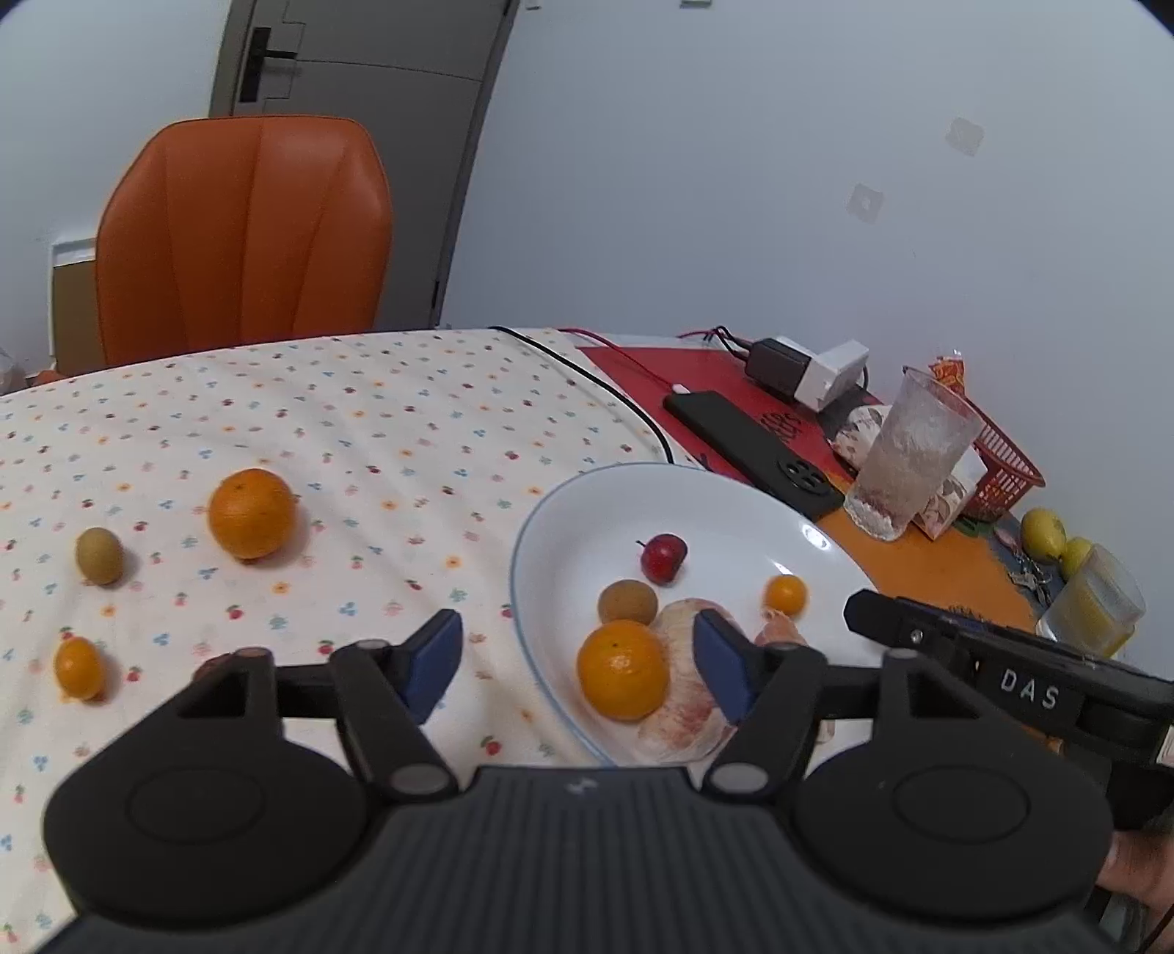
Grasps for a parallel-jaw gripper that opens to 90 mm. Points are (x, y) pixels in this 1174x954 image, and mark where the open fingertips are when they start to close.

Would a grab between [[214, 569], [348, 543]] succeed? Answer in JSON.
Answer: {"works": false, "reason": "slips"}

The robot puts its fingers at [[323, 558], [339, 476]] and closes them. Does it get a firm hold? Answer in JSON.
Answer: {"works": false, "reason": "misses"}

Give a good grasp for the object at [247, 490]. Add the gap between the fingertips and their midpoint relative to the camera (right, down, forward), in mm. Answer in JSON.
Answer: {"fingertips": [[191, 545], [318, 521]], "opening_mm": 68, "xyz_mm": [-157, 21, 229]}

